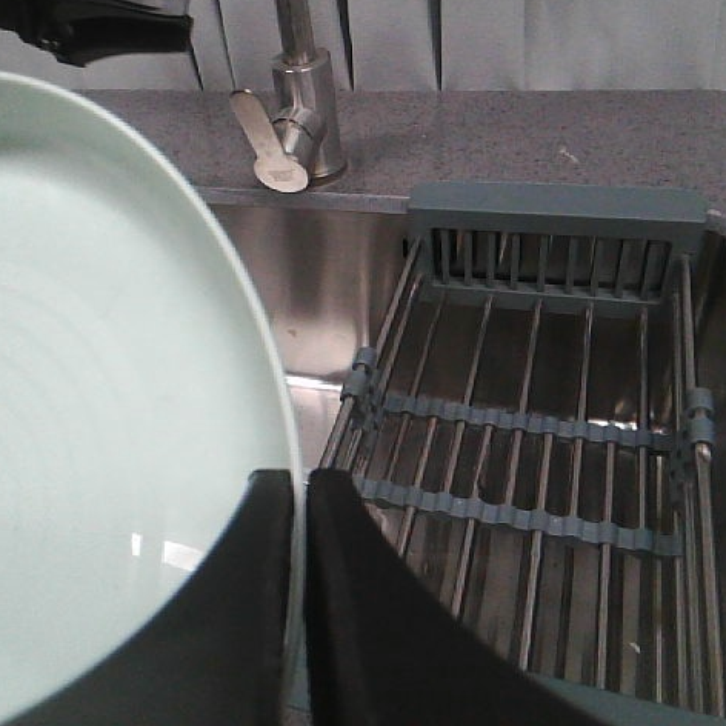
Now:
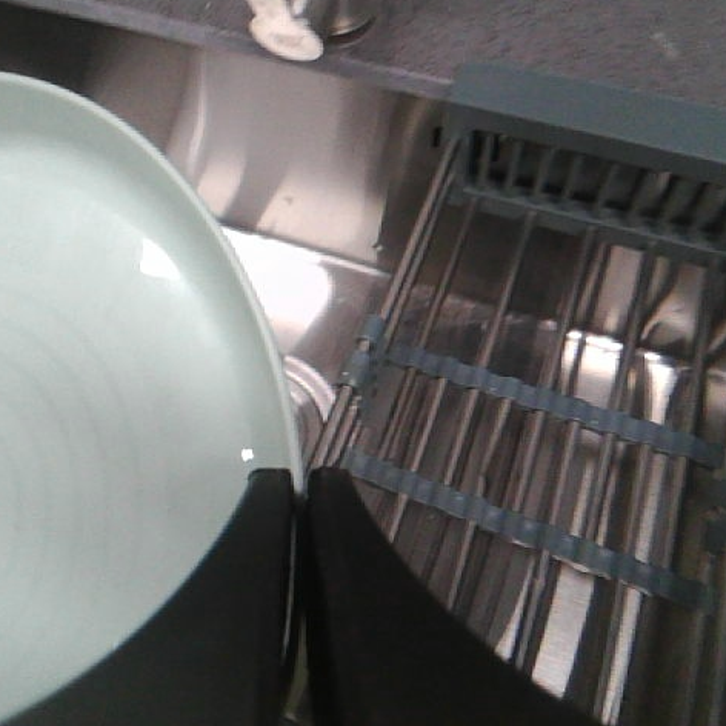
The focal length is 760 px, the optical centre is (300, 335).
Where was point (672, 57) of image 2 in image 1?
[575, 162]
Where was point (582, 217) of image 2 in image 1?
[529, 292]
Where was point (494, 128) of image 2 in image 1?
[447, 224]
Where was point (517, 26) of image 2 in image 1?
[455, 160]
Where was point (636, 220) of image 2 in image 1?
[573, 289]
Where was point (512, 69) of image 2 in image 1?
[454, 183]
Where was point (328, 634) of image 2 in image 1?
on the gripper
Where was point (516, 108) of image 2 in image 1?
[460, 205]
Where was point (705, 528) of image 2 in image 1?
[669, 488]
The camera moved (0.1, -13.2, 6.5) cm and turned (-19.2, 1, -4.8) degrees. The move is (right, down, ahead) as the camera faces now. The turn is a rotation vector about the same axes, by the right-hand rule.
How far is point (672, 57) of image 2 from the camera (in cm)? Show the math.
Same point in image 1: (575, 162)
Lens distortion: small
Corrected for the turn = (575, 162) rotated by (19.2, -1, 4.8) degrees = (625, -109)
Disparity in y = -109 - 57 = -166 px
Pixels from centre = -109 - 335 = -444 px
Depth = (focal length * move down - pixels from centre * move ahead) / disparity = (760 * (-13.2) - (-444) * 6.5) / (-166) = (-10032 - (-2886)) / (-166) = -7146 / (-166) = 43.0 cm
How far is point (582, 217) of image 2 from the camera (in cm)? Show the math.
Same point in image 1: (529, 292)
Lens distortion: small
Corrected for the turn = (529, 292) rotated by (19.2, -1, 4.8) degrees = (545, 44)
Disparity in y = 44 - 217 = -173 px
Pixels from centre = 44 - 335 = -291 px
Depth = (focal length * move down - pixels from centre * move ahead) / disparity = (760 * (-13.2) - (-291) * 6.5) / (-173) = (-10032 - (-1891.5)) / (-173) = -8140.5 / (-173) = 47.1 cm
